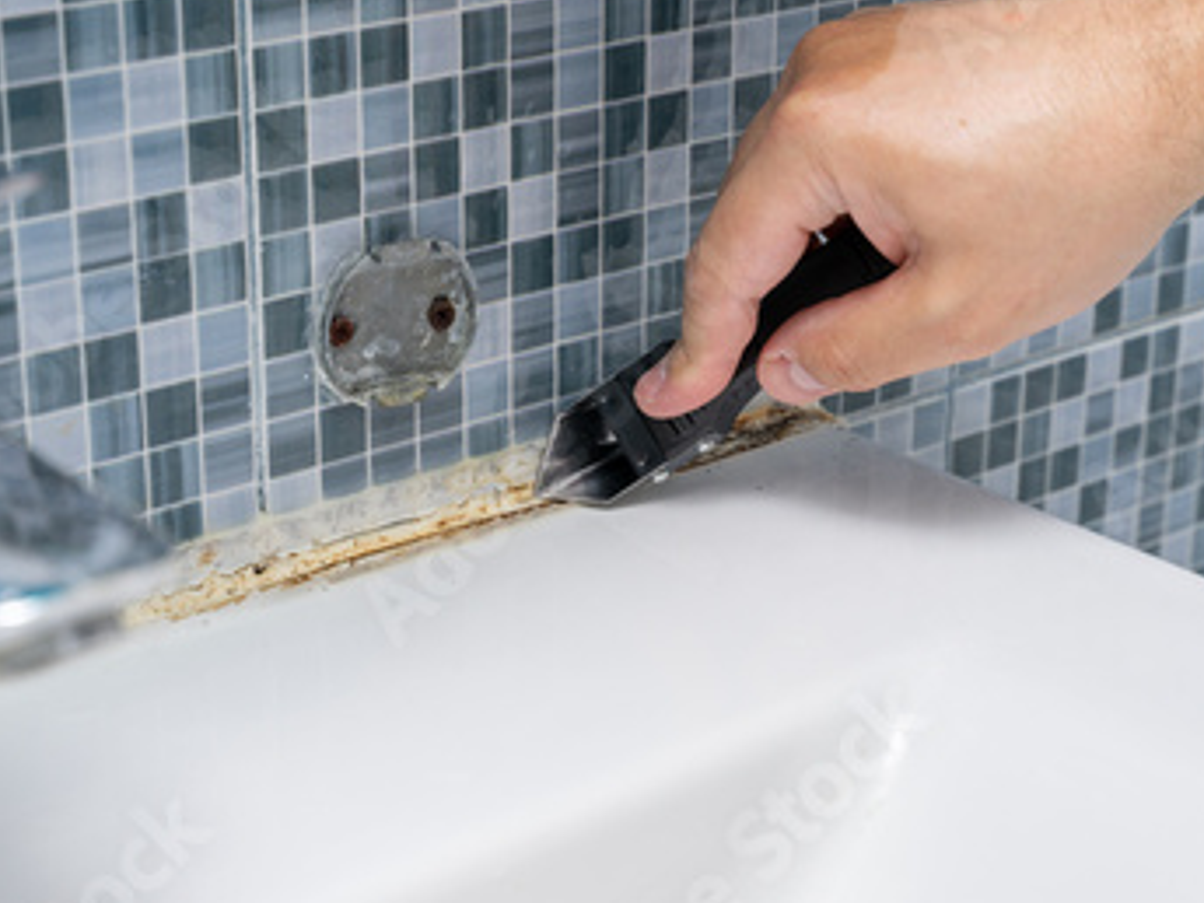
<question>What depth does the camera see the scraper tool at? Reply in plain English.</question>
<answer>Close to 99.2 centimetres.</answer>
